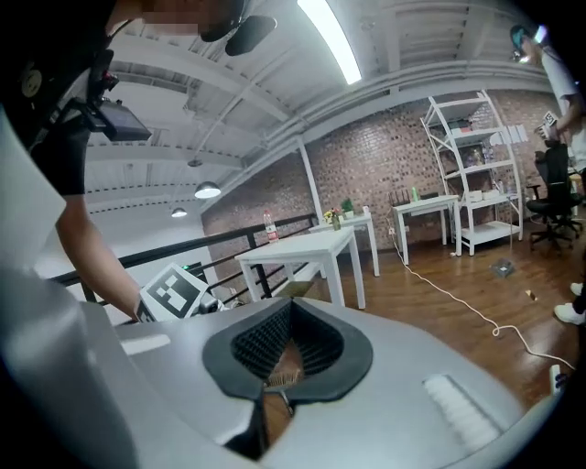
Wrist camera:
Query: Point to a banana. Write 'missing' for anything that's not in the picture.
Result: missing
Query: Find a round lamp and give the pixel. Write 'missing' for anything that's not in the picture.
Result: column 207, row 190
